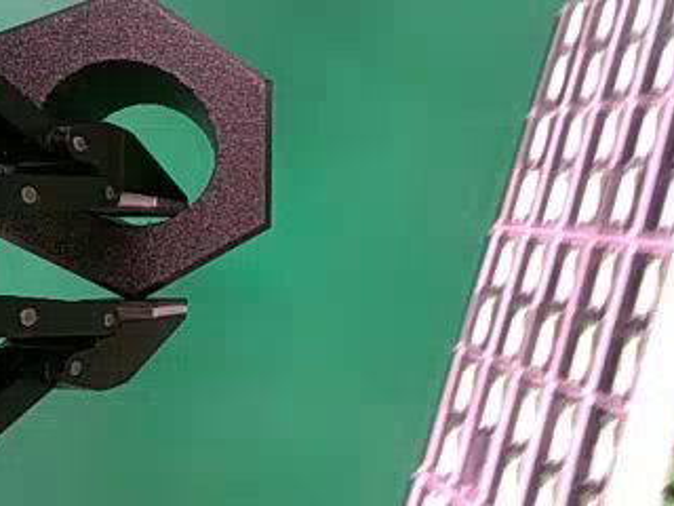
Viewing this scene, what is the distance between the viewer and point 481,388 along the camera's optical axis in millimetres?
534

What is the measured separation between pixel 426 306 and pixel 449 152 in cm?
18.8

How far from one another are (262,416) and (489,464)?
0.852ft

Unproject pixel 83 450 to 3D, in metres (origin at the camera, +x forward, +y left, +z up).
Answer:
(0.413, 0.223, -0.174)

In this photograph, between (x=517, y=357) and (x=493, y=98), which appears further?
(x=493, y=98)

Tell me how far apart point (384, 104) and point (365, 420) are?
1.174ft

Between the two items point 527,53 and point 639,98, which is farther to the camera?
point 527,53

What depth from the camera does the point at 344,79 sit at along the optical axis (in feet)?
1.51

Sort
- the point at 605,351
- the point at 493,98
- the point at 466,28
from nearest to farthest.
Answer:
the point at 605,351 → the point at 466,28 → the point at 493,98

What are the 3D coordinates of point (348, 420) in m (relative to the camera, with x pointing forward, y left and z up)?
(0.519, -0.014, -0.192)

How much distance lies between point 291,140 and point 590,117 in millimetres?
364

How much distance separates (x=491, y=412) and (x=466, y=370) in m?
0.06

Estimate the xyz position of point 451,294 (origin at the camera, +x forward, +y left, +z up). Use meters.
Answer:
(0.567, -0.146, -0.052)

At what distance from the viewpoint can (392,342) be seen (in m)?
0.53

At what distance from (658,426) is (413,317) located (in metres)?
0.28

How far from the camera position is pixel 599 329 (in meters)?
0.45

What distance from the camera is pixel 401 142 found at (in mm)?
500

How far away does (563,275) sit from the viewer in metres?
0.49

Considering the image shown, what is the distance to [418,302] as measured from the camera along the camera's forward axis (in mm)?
544

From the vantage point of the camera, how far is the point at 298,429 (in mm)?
495

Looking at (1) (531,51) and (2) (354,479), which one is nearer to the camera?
(2) (354,479)

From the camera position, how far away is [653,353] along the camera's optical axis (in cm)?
41.8

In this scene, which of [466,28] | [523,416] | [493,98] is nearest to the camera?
[523,416]
